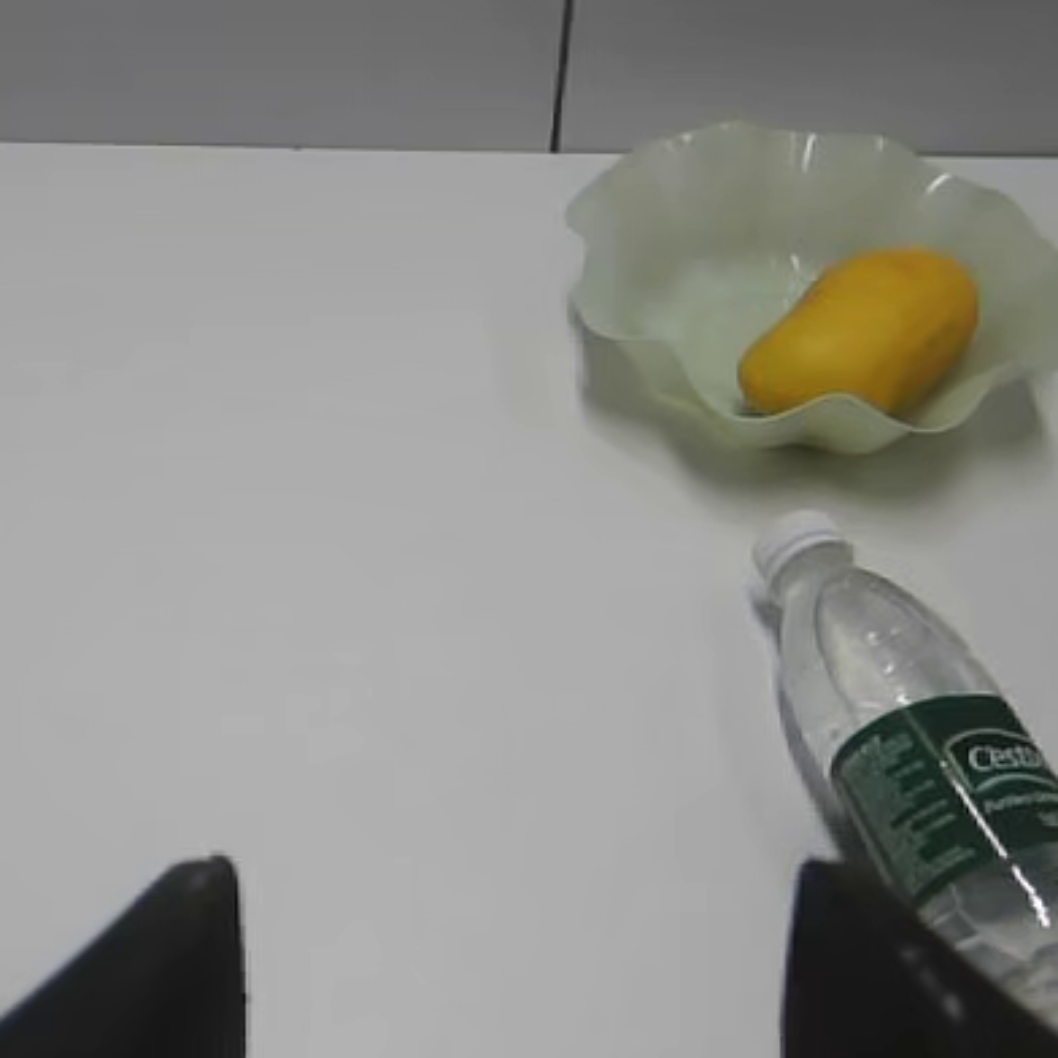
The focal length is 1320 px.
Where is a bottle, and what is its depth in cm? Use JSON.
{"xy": [970, 824], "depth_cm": 36.3}
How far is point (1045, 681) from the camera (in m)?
0.467
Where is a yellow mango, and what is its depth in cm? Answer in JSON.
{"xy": [886, 322], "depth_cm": 52.1}
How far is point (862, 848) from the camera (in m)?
0.413
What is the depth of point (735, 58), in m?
0.677
